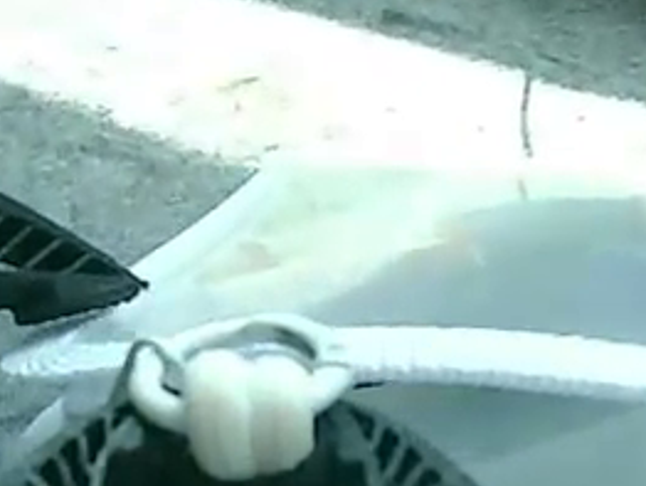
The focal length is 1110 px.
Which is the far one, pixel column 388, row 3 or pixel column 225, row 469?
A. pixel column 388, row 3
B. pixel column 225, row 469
A. pixel column 388, row 3
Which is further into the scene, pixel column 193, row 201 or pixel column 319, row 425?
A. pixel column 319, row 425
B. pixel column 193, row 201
B. pixel column 193, row 201
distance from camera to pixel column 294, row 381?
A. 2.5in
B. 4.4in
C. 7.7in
B. 4.4in
